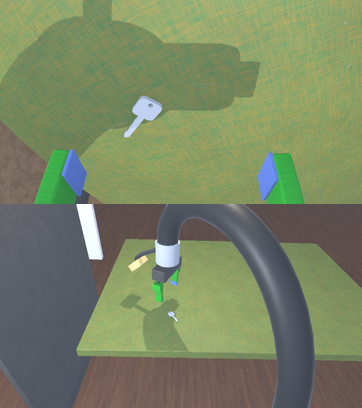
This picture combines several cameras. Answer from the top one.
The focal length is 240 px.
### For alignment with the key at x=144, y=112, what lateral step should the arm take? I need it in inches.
left 1.0

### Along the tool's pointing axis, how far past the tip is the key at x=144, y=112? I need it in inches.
2.7

